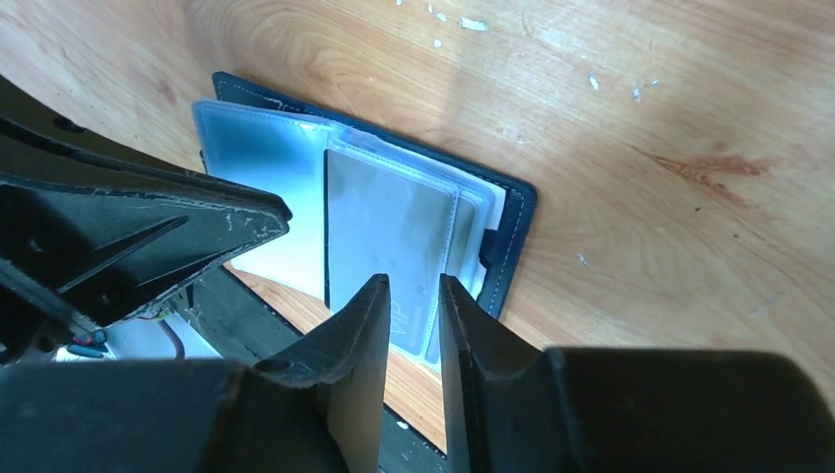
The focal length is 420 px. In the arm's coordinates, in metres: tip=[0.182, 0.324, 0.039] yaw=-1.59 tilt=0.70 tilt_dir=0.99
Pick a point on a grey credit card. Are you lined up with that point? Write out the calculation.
Grey credit card: at (390, 214)
Where the gripper would land, going straight down: (413, 271)
Error right in the image: about -0.007 m
Error up in the image: about 0.023 m
Image right, in the arm's axes = (cos(yaw), sin(yaw)) = (cos(-1.59), sin(-1.59)) = (-0.019, -1.000)
Image up, in the arm's axes = (-sin(yaw), cos(yaw)) = (1.000, -0.019)
Move = error right * image right + error up * image up = -0.007 * (-0.019, -1.000) + 0.023 * (1.000, -0.019) = (0.023, 0.007) m
Goal = tip + move = (0.182, 0.324) + (0.023, 0.007) = (0.205, 0.331) m
Distance to move = sqrt(0.023^2 + 0.007^2) = 0.024 m
Lined up (within 0.02 m)? 0.024 >= 0.02, so no
